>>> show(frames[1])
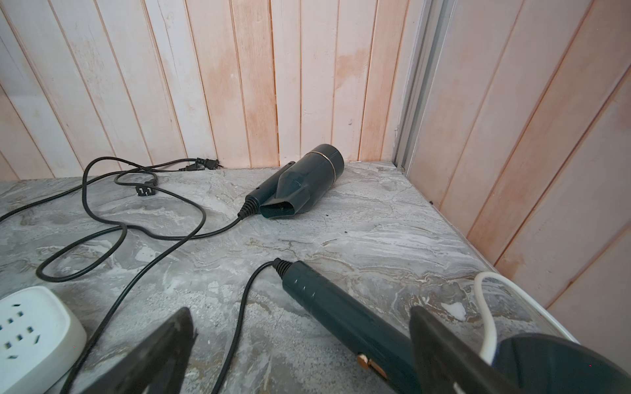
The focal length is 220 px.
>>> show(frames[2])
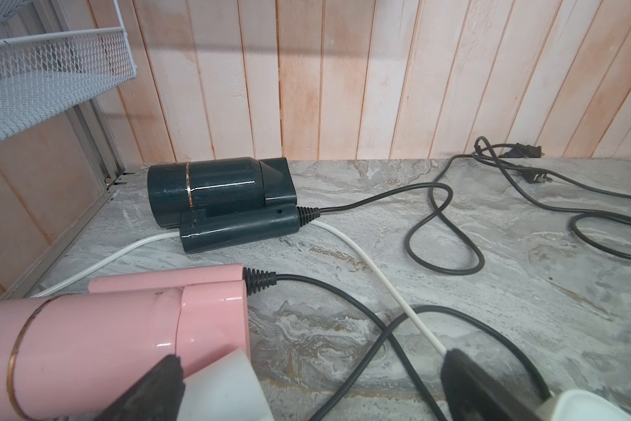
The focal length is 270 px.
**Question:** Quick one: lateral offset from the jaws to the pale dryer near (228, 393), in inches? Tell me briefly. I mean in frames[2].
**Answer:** Looks like 1.6 inches to the left.

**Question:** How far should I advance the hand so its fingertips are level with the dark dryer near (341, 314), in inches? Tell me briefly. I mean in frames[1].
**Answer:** About 2.6 inches along the axis.

